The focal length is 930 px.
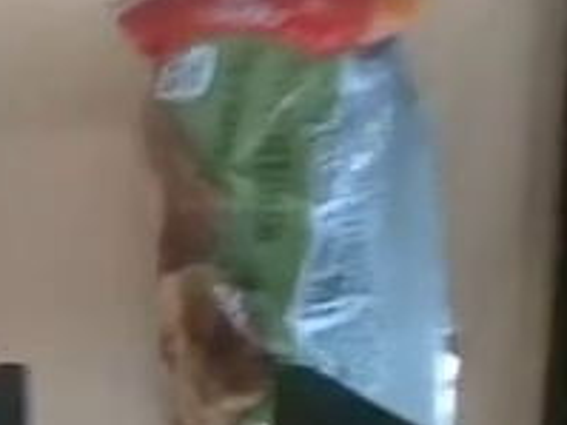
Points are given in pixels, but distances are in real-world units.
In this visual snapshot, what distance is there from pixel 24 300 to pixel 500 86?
0.071 metres

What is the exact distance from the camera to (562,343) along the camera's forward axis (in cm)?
14.2

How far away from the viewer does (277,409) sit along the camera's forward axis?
0.101 metres

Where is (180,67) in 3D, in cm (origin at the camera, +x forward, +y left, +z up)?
(11.5, 1.3, 1.8)

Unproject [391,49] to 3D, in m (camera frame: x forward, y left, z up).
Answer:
(0.121, -0.012, 0.020)

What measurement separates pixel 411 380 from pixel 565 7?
5.3 cm

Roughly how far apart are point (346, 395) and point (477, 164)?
0.160ft

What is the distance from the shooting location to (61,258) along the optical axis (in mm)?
127

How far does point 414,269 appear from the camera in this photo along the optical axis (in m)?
0.126

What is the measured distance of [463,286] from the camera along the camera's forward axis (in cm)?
14.0

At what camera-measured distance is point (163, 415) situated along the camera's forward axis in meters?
0.135

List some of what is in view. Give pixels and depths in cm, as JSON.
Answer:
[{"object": "green red-tipped foil granola bar", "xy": [277, 329], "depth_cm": 11.8}]

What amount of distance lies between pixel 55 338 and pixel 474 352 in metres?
0.061

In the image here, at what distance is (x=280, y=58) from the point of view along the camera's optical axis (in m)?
0.115

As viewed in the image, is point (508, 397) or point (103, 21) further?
point (508, 397)

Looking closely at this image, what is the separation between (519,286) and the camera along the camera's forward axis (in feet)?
0.463

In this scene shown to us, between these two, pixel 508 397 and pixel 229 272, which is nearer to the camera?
pixel 229 272
